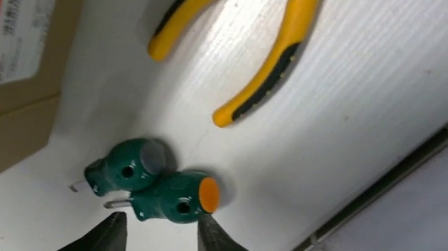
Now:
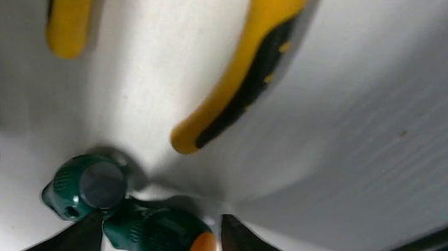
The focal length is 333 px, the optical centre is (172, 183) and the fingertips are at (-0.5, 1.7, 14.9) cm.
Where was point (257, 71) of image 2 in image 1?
[277, 69]
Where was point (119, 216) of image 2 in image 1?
[150, 186]
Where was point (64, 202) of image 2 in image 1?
[122, 165]
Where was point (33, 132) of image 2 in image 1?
[87, 127]
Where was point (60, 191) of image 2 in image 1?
[119, 156]
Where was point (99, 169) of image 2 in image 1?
[149, 145]
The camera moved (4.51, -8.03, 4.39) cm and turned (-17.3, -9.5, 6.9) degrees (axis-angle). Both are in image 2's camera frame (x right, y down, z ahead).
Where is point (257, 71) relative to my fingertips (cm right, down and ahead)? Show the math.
Match in image 1: (277, 69)
Lens distortion: small
Without the rotation = (277, 69) rotated by (17.3, 9.5, -6.9) degrees = (343, -96)
Shift in y = -96 − 71 = -167 px
Pixels from centre = -96 − 183 = -279 px
Depth = (focal length × move down − pixels from centre × move ahead) ÷ shift = (333 × (-8.03) − (-279) × 4.39) ÷ (-167) = (-2673.99 − (-1224.81)) ÷ (-167) = -1449.18 ÷ (-167) = 8.7 cm
Right of the camera = (x − centre x) × depth ÷ focal length = (257 − 172) × 8.7 ÷ 333 = 2.2 cm
Down from the camera = (y − centre y) × depth ÷ focal length = (71 − 183) × 8.7 ÷ 333 = -2.9 cm
Offset = (right, down, depth) − fingertips = (2.2, -2.9, 8.7) − (-0.5, 1.7, 14.9) = (2.7, -4.6, -6.2) cm
If I closed now, would that point be between the fingertips? no
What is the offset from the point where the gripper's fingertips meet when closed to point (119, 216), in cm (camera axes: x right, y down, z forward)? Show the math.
Match in image 1: (150, 186)
Lens distortion: small
Without the rotation = (150, 186) rotated by (17.3, 9.5, -6.9) degrees = (200, 82)
Shift in y = 82 − 216 = -134 px
Pixels from centre = 82 − 183 = -101 px
Depth = (focal length × move down − pixels from centre × move ahead) ÷ shift = (333 × (-8.03) − (-101) × 4.39) ÷ (-134) = (-2673.99 − (-443.39)) ÷ (-134) = -2230.6 ÷ (-134) = 16.6 cm
Right of the camera = (x − centre x) × depth ÷ focal length = (119 − 172) × 16.6 ÷ 333 = -2.6 cm
Down from the camera = (y − centre y) × depth ÷ focal length = (216 − 183) × 16.6 ÷ 333 = 1.6 cm
Offset = (right, down, depth) − fingertips = (-2.6, 1.6, 16.6) − (-0.5, 1.7, 14.9) = (-2.1, -0.1, 1.7) cm
If I closed now, would that point be between the fingertips? maybe
